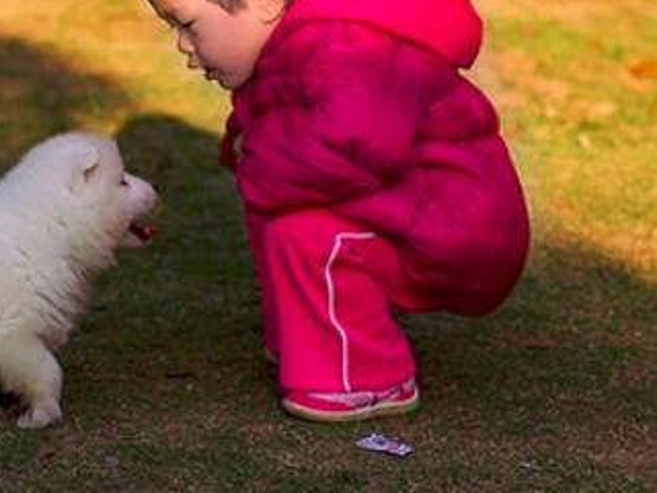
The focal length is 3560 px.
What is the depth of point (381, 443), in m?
7.198
